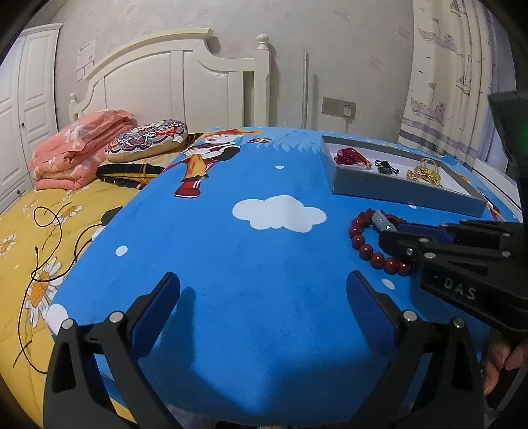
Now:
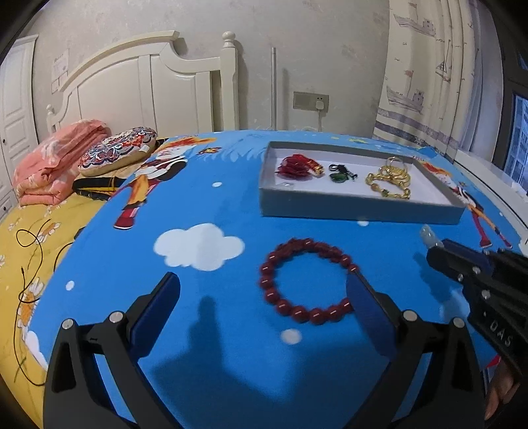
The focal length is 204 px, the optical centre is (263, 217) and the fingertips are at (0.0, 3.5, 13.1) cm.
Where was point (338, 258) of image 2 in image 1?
[405, 226]
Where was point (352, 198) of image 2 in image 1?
[408, 183]
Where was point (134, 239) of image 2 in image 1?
[204, 207]
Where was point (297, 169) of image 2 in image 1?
[352, 160]
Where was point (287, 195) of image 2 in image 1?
[359, 175]
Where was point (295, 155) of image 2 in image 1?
[348, 148]
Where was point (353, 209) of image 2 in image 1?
[406, 193]
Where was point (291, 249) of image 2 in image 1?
[370, 217]
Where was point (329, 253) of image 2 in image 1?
[398, 222]
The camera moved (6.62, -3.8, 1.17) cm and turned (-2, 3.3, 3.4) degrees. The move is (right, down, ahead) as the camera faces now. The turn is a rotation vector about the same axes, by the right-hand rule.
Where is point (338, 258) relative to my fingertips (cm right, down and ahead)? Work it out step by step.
Match in image 1: (405, 226)
Lens distortion: too large to triangulate
Estimated depth ≈ 16.1 cm
Right of the camera ≈ 6.3 cm
Down from the camera ≈ 3.4 cm
Offset = (right, down, depth) − fingertips = (6.3, 3.4, 16.1) − (0.0, 3.5, 13.1) = (6.3, -0.1, 3.0) cm
Would the fingertips close on that exact spot? no
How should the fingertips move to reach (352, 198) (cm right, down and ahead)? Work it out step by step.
Match in image 1: (408, 183)
Lens distortion: too large to triangulate
Estimated depth ≈ 18.9 cm
Right of the camera ≈ 8.9 cm
Down from the camera ≈ -1.9 cm
Offset = (right, down, depth) − fingertips = (8.9, -1.9, 18.9) − (0.0, 3.5, 13.1) = (8.9, -5.4, 5.8) cm
Would the fingertips close on that exact spot? no
